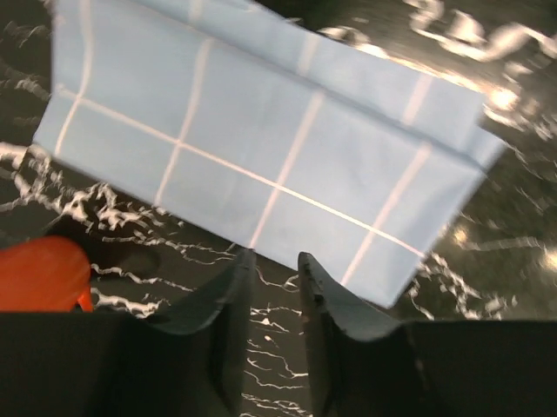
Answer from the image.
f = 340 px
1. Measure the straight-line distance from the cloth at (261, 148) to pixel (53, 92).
16.4 cm
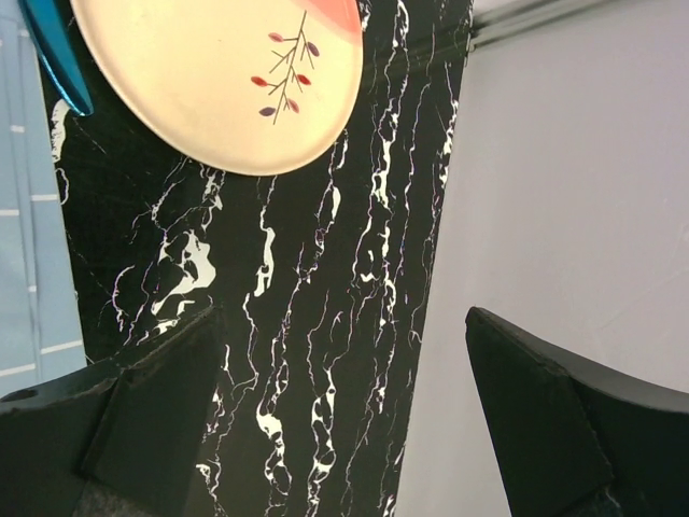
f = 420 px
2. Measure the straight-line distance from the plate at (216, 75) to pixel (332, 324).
21.3 cm
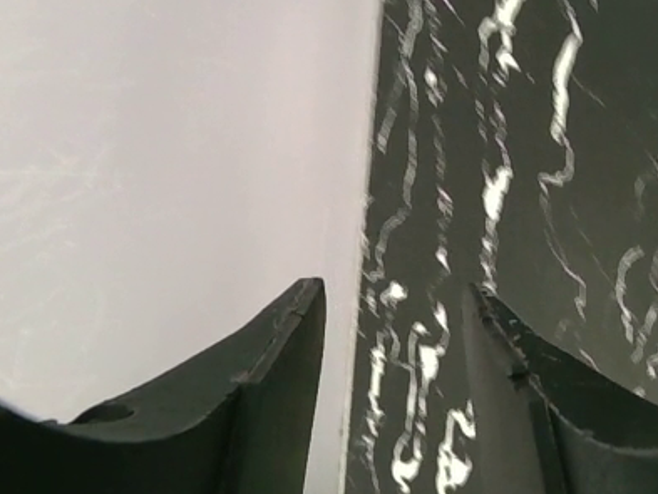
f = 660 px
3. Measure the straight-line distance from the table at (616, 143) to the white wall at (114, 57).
28.2 cm
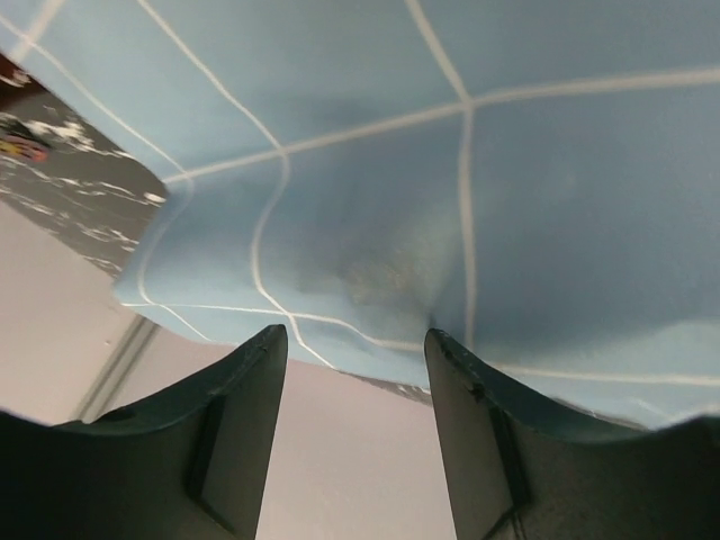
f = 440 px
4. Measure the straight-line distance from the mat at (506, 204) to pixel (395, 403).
50.7 cm
